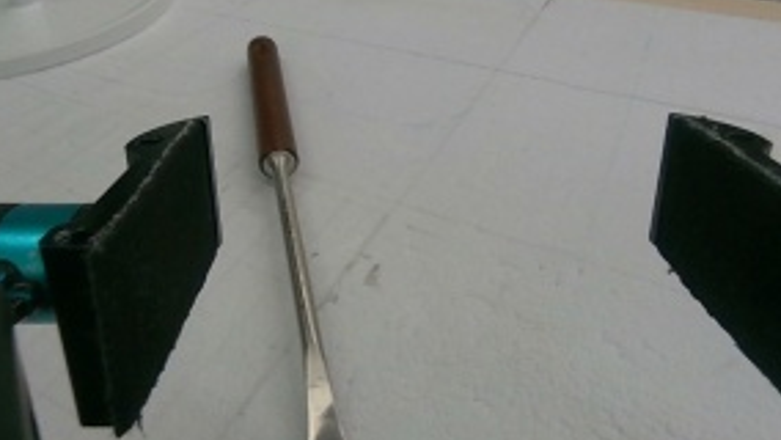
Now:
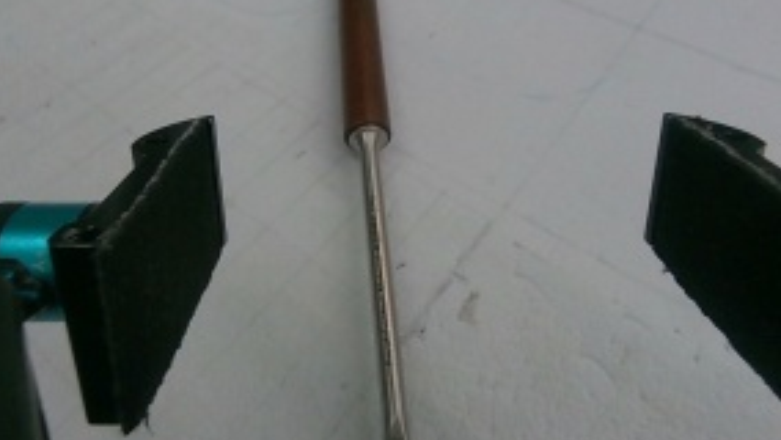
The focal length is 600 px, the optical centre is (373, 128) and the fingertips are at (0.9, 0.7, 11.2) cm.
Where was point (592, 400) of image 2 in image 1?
[476, 322]
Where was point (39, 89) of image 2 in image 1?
out of view
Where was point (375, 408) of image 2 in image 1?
[298, 357]
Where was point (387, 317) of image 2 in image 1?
[304, 292]
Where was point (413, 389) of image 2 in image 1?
[330, 339]
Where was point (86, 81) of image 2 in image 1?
[29, 160]
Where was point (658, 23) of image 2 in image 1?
[513, 65]
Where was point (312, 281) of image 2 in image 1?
[240, 276]
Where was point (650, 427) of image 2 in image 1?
[525, 336]
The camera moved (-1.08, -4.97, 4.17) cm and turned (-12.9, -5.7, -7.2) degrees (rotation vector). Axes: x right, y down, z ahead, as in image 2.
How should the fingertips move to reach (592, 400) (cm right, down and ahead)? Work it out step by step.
In image 1: (476, 322)
Lens distortion: small
Corrected for the turn = (476, 322) rotated by (12.9, 5.7, 7.2) degrees = (516, 198)
Parallax in y = 198 - 400 = -202 px
Pixels from centre = 198 - 128 = 70 px
Depth = (focal length * move down - pixels from centre * move ahead) / parallax = (600 * (-4.97) - 70 * 4.17) / (-202) = (-2982 - 291.9) / (-202) = -3273.9 / (-202) = 16.2 cm
Right of the camera = (x - centre x) * depth / focal length = (592 - 373) * 16.2 / 600 = 5.9 cm
Down from the camera = (y - centre y) * depth / focal length = (400 - 128) * 16.2 / 600 = 7.3 cm
From the fingertips = (right, down, depth) - fingertips = (5.9, 7.3, 16.2) - (0.9, 0.7, 11.2) = (5.0, 6.6, 5.0) cm
Is that point where the fingertips would close? no
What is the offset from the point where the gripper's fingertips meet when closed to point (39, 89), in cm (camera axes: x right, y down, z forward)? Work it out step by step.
In image 1: out of view, so can't triangulate
Estimated depth ~ 25.2 cm
Right of the camera = (x - centre x) * depth / focal length = (39 - 373) * 25.2 / 600 = -14.0 cm
Down from the camera = (y - centre y) * depth / focal length = (89 - 128) * 25.2 / 600 = -1.6 cm
From the fingertips = (right, down, depth) - fingertips = (-14.0, -1.6, 25.2) - (0.9, 0.7, 11.2) = (-14.9, -2.3, 14.0) cm
Is that point where the fingertips would close? no
